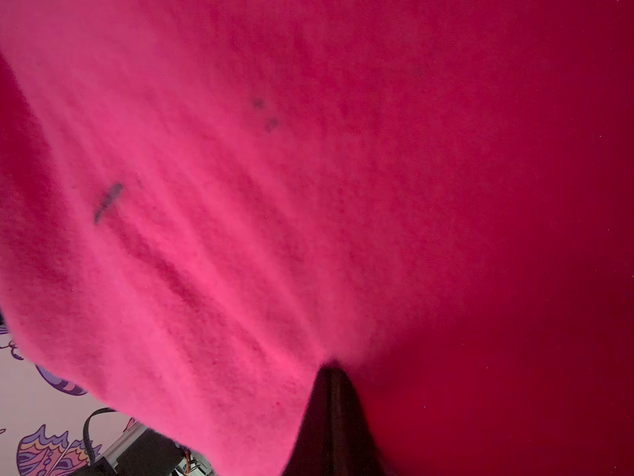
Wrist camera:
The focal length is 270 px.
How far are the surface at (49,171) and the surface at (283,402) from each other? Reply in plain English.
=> The estimated distance from the surface at (283,402) to the surface at (49,171) is 115 millimetres.
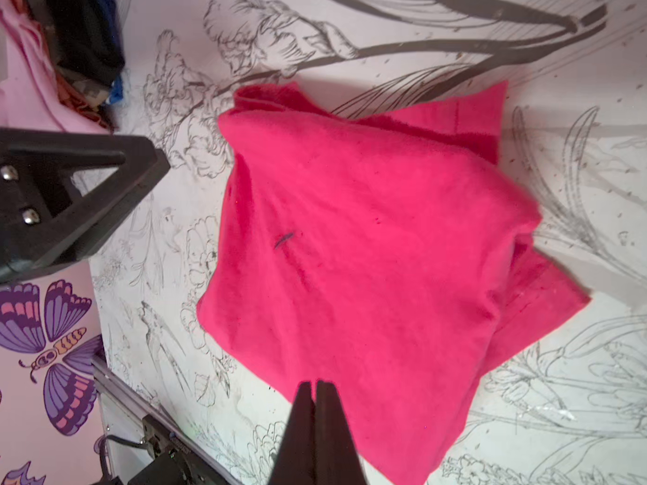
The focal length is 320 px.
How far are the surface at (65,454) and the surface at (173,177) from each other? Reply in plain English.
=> The estimated distance from the surface at (173,177) to the surface at (65,454) is 641 millimetres.
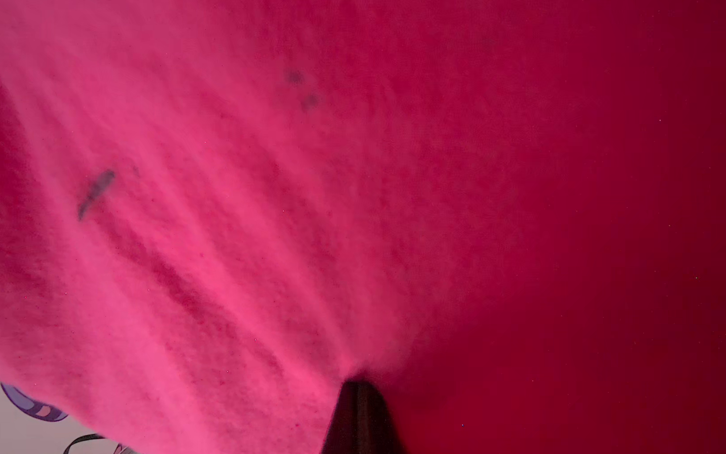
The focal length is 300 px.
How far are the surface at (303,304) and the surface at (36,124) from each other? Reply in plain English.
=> The estimated distance from the surface at (36,124) to the surface at (303,304) is 86 millimetres.
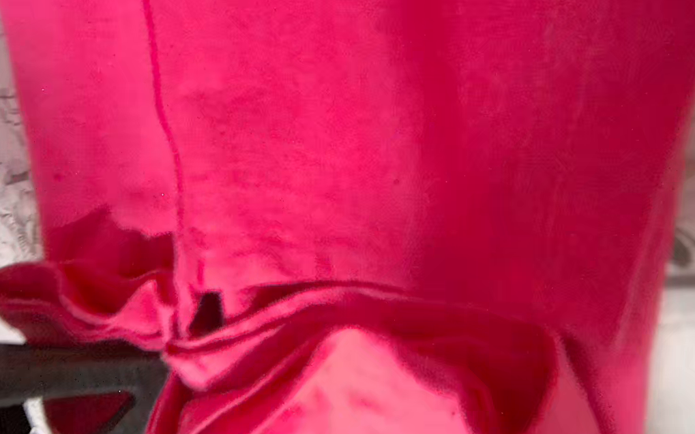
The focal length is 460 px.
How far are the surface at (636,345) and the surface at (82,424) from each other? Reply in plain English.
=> The estimated distance from the surface at (82,424) to the surface at (636,345) is 154 millimetres.
